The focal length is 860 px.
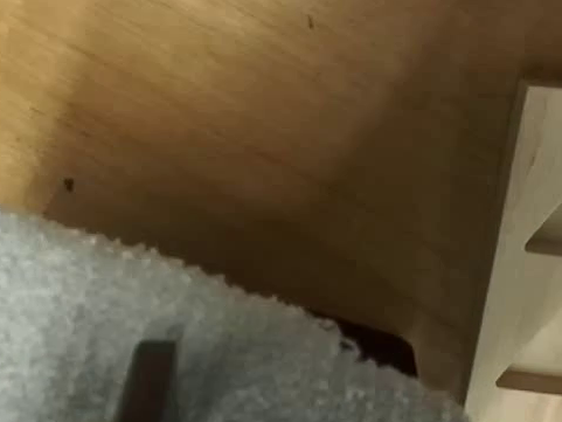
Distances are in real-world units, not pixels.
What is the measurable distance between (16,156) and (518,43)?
16.2 centimetres

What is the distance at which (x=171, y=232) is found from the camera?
0.940 ft

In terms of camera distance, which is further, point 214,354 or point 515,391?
point 515,391

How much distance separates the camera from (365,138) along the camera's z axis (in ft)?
0.893

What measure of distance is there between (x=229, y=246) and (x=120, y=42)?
0.244 feet

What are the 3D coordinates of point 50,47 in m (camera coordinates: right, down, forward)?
(-0.072, -0.051, 0.270)

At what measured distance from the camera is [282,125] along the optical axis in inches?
10.73

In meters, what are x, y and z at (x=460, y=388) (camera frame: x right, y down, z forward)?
(0.061, 0.060, 0.290)

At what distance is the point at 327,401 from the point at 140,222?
0.480ft

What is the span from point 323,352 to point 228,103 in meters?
0.129

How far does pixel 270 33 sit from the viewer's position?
26.4cm

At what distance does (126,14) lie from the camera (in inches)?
10.43

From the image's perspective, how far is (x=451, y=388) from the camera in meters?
0.298

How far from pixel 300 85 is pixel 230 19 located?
2.9 cm

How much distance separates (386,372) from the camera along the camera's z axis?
0.163 meters

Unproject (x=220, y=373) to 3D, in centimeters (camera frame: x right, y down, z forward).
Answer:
(-1.1, 3.0, 15.5)

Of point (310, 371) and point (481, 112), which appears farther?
point (481, 112)

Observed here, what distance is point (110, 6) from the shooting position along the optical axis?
264mm

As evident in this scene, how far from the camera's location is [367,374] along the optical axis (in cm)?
16.0

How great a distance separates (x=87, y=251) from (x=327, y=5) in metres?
0.126
